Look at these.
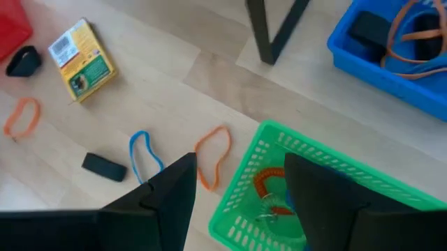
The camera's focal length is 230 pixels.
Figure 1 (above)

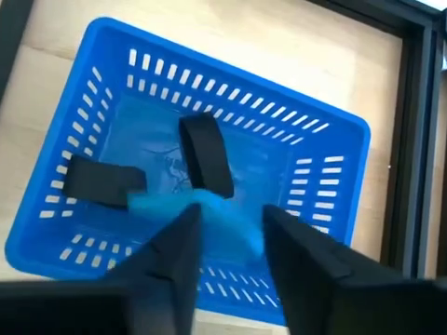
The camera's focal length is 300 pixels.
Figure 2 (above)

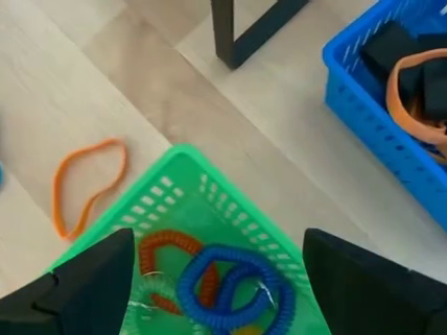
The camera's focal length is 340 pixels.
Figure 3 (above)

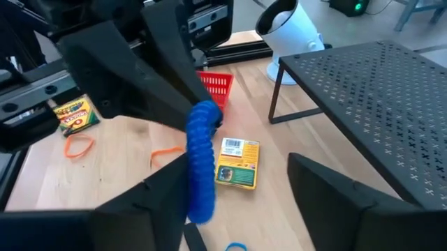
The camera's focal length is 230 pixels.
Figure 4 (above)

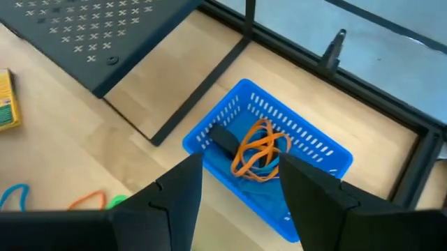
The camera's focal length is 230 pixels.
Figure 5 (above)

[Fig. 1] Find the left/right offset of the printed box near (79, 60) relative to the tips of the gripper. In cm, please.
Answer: left by 20.6
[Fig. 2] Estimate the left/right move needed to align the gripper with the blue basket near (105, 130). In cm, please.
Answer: left by 7.1
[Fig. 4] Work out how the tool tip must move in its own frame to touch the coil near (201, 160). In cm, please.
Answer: left by 1.9, up by 0.8, back by 1.2
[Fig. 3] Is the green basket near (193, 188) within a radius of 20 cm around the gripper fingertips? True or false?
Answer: True.
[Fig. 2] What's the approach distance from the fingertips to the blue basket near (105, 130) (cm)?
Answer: 8.0
